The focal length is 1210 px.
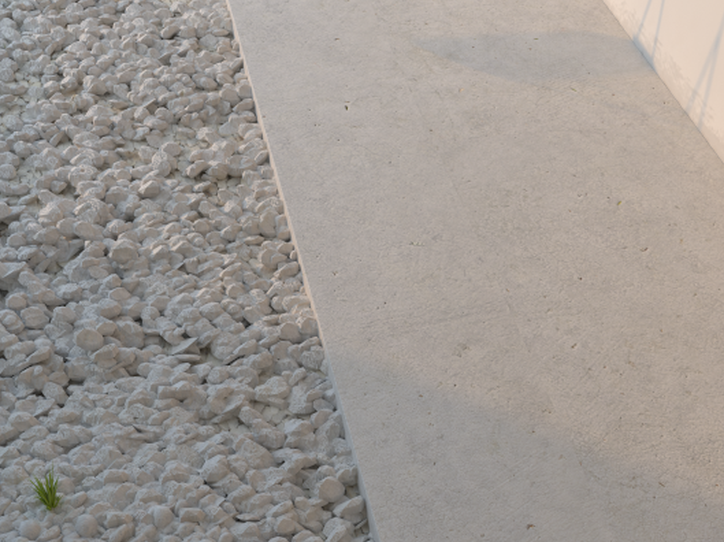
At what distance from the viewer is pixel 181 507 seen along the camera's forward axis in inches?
81.7

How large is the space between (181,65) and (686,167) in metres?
1.31

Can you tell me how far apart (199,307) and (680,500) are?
1.01 meters

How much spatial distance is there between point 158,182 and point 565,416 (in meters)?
1.11

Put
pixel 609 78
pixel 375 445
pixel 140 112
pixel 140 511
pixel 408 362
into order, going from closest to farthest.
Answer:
1. pixel 140 511
2. pixel 375 445
3. pixel 408 362
4. pixel 140 112
5. pixel 609 78

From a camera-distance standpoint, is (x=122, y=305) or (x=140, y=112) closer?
(x=122, y=305)

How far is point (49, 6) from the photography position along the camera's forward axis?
343 cm

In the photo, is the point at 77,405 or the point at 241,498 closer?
the point at 241,498

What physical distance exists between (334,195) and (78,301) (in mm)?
647

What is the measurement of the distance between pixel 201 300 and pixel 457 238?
0.59m

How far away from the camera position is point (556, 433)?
2.26 meters

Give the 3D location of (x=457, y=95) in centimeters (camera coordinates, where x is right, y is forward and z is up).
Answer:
(24, 315, 45)

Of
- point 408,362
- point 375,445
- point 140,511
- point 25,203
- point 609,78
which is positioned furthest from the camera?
point 609,78

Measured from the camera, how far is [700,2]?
306cm

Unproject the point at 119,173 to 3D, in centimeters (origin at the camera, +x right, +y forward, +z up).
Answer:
(-57, 282, 23)

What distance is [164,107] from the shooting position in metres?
3.11

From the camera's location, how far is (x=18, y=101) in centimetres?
308

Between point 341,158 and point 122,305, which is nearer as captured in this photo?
point 122,305

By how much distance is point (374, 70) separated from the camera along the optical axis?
3.22 metres

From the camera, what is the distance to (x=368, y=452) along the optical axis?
2182 millimetres

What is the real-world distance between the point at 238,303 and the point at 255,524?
597 mm

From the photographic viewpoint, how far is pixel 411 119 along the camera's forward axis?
3047 mm

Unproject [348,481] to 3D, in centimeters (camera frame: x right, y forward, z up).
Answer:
(-2, 217, -38)
